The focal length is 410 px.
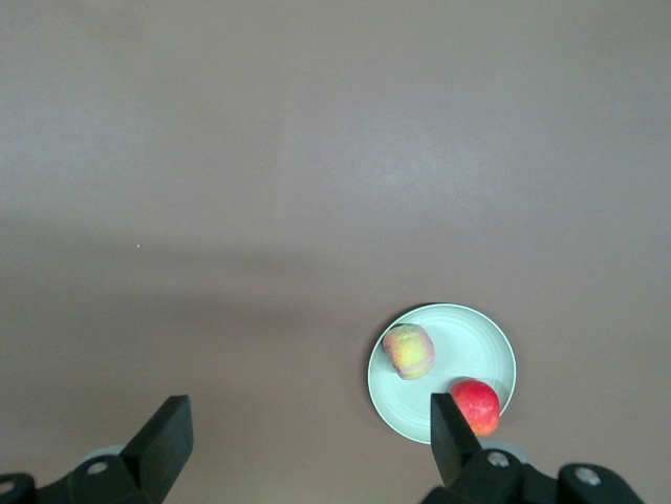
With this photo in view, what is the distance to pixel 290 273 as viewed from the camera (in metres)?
0.62

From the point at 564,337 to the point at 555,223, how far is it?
17.9 cm

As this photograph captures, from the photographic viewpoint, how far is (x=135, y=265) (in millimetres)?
623

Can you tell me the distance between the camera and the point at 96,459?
10.6 cm

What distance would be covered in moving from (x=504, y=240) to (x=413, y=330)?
19.3cm

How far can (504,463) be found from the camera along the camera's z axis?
101 millimetres

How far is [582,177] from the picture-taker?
0.59 m

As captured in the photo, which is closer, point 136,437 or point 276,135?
point 136,437

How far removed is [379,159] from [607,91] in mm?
340

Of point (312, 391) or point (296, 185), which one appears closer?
point (296, 185)

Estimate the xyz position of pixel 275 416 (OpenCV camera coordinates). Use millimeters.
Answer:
(-101, 261, 649)

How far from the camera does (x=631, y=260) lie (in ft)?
1.99

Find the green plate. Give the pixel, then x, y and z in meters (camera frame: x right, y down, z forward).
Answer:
[467,348], at (0.199, 0.146, 0.626)

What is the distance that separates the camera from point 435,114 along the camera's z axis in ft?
1.92

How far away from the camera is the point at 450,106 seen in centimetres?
58.4

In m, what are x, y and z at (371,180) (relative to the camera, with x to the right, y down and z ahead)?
(0.050, -0.109, 0.600)

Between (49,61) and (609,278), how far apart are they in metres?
0.89
